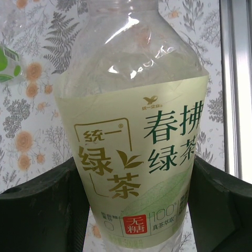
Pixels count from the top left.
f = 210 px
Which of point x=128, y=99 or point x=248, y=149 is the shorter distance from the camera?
Point x=128, y=99.

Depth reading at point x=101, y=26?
Around 0.087 m.

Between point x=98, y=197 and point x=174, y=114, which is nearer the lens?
Point x=174, y=114.

